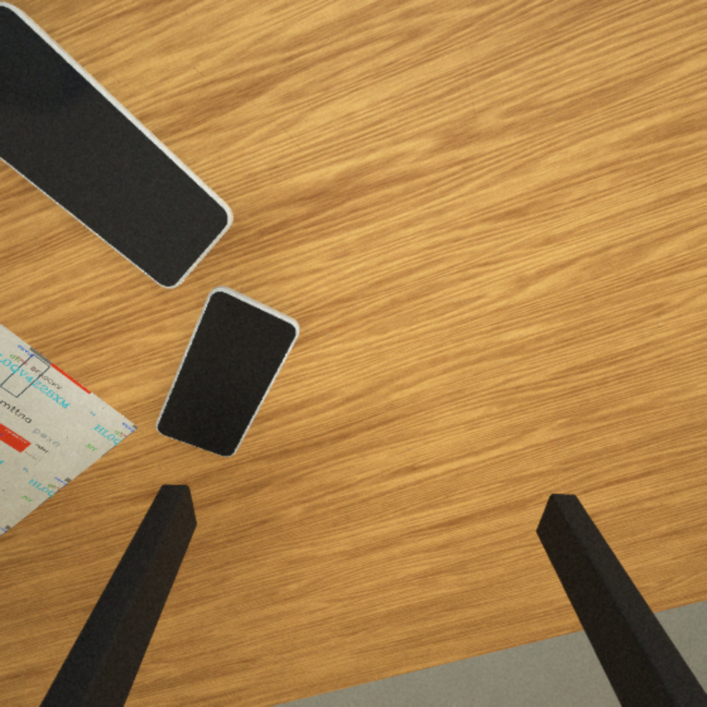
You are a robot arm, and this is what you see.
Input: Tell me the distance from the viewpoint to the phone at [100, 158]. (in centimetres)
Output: The depth is 23.1 cm.
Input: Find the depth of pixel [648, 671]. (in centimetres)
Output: Estimated at 7.3 cm.
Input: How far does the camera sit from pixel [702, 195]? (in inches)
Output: It's about 10.5 in away.
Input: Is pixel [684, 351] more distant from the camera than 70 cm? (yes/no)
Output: No
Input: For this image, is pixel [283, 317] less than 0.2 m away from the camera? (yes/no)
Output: No
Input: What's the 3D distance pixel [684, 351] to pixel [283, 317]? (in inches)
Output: Around 13.0 in, point to point.
